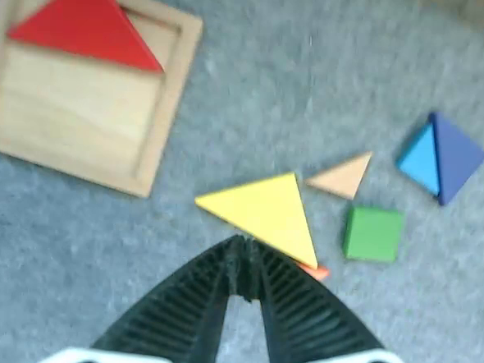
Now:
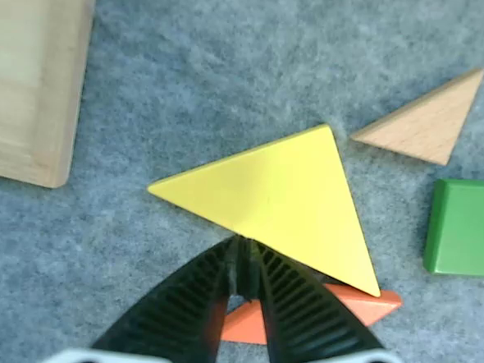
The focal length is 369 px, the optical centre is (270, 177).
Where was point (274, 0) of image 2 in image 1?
[269, 110]
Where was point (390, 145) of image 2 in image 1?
[325, 186]
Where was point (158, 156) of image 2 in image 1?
[200, 184]
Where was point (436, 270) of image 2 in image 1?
[348, 255]
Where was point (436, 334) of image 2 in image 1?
[350, 295]
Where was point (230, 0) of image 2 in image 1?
[247, 107]
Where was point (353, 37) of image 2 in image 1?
[308, 131]
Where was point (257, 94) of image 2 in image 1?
[257, 155]
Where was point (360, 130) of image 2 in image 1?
[310, 177]
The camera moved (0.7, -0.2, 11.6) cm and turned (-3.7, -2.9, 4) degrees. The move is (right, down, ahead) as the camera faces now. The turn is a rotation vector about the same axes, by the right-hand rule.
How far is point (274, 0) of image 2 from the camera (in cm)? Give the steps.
Match in image 1: (269, 110)
Lens distortion: small
Corrected for the turn = (269, 110) rotated by (3.7, 2.9, -4) degrees = (282, 85)
Parallax in y = 85 − 0 = 85 px
Pixels from centre = 85 − 177 = -92 px
Depth = (focal length × move down − pixels from centre × move ahead) / parallax = (369 × (-0.2) − (-92) × 11.6) / 85 = (-73.8 − (-1067.2)) / 85 = 993.4 / 85 = 11.7 cm
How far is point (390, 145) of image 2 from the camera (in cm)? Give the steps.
Match in image 1: (325, 186)
Lens distortion: small
Corrected for the turn = (325, 186) rotated by (3.7, 2.9, -4) degrees = (344, 158)
Parallax in x = 344 − 390 = -46 px
Pixels from centre = 344 − 270 = 74 px
Depth = (focal length × move right − pixels from centre × move ahead) / parallax = (369 × 0.7 − 74 × 11.6) / (-46) = (258.3 − 858.4) / (-46) = -600.1 / (-46) = 13.0 cm
